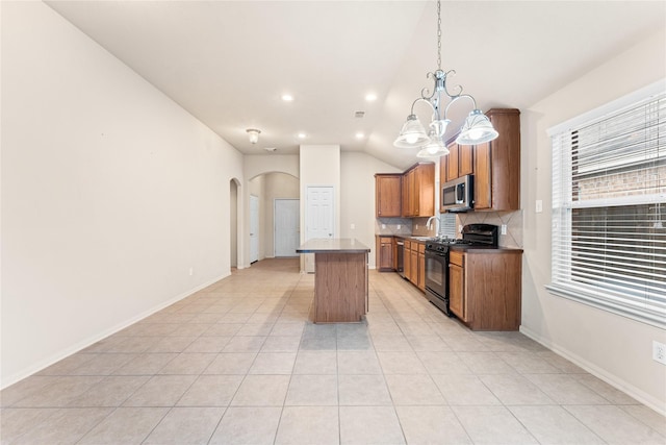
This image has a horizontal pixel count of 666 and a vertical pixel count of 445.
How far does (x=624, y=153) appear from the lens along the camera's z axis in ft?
6.50

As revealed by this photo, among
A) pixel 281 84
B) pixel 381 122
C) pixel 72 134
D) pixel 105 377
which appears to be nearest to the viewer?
pixel 105 377

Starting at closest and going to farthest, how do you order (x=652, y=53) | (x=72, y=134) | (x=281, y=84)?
(x=652, y=53), (x=72, y=134), (x=281, y=84)

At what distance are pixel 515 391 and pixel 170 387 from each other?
247 centimetres

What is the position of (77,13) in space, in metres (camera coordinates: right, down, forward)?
(-2.22, -1.81, 2.37)

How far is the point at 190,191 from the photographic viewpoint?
456cm

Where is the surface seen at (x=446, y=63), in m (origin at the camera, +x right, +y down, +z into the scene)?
(1.14, -1.60, 2.74)

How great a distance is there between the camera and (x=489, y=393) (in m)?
1.90

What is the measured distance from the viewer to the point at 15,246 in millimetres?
2066

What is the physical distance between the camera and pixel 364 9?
2.28 metres

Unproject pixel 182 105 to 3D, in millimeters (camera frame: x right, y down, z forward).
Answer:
(-2317, -1796, 4215)

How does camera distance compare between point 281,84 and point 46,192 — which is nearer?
point 46,192

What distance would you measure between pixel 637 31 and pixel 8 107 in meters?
4.43

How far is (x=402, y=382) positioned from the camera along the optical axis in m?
2.03

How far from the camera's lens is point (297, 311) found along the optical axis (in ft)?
12.1

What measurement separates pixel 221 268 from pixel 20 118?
4025 millimetres

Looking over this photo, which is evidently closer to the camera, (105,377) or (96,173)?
(105,377)

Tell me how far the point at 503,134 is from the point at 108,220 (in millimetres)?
4327

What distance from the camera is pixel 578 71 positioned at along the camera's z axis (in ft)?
7.28

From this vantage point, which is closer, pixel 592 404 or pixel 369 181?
pixel 592 404

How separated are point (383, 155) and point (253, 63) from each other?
405cm

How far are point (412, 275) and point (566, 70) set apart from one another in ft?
11.9

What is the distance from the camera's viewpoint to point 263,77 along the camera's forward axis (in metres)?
3.38
